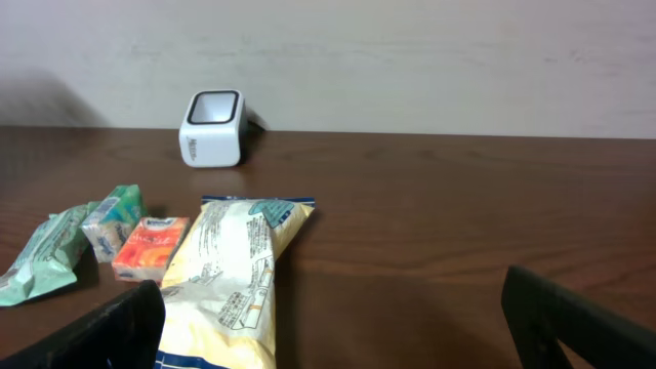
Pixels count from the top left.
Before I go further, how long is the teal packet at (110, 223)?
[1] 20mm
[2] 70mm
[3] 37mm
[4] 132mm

2

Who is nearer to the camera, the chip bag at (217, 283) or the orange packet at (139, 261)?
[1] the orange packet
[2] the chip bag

2

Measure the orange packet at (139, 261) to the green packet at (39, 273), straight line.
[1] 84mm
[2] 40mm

1

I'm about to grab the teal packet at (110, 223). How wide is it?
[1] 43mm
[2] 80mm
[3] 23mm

1

